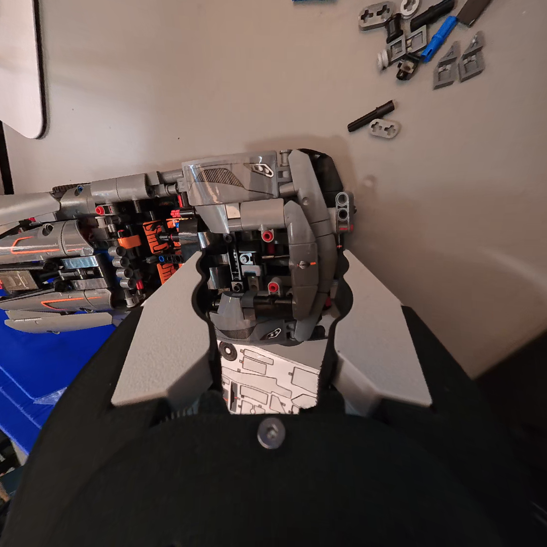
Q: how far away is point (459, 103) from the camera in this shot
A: 11.4 cm
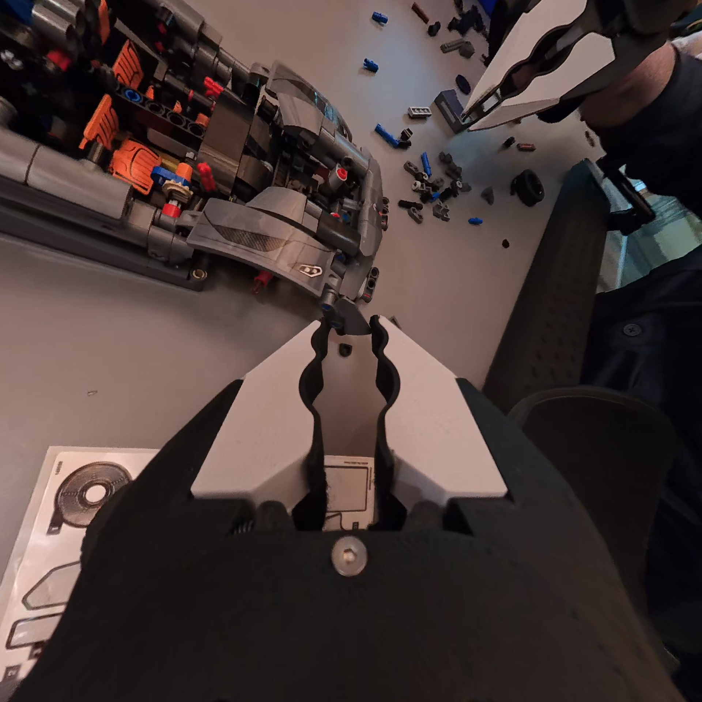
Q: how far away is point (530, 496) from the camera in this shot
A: 6.2 cm
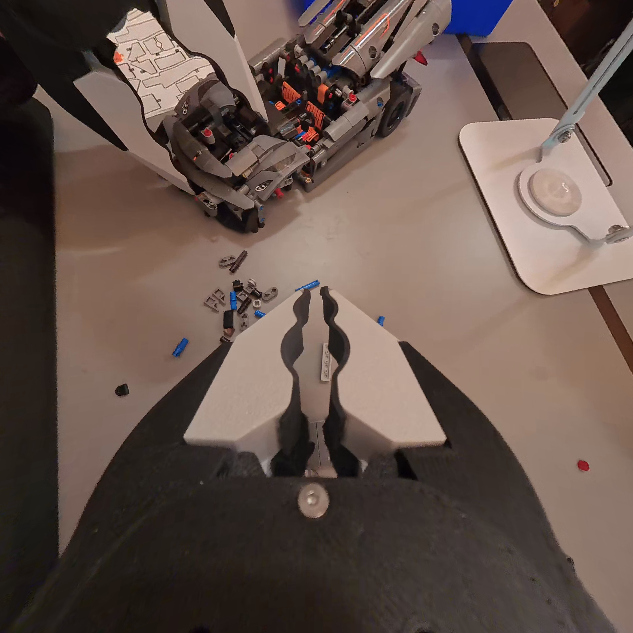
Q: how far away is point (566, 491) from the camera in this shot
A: 22.3 cm
